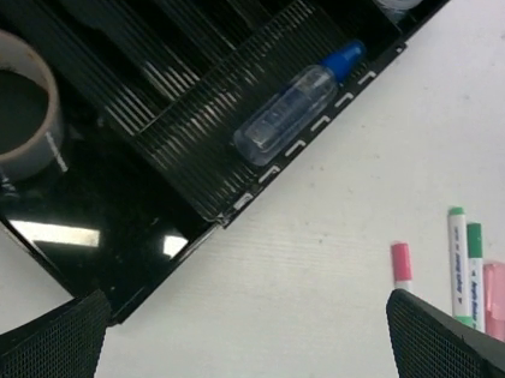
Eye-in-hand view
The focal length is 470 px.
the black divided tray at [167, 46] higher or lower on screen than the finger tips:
Higher
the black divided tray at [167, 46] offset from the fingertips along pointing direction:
26 cm
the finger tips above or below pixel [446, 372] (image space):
Above
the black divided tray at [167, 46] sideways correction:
Left by 6 cm
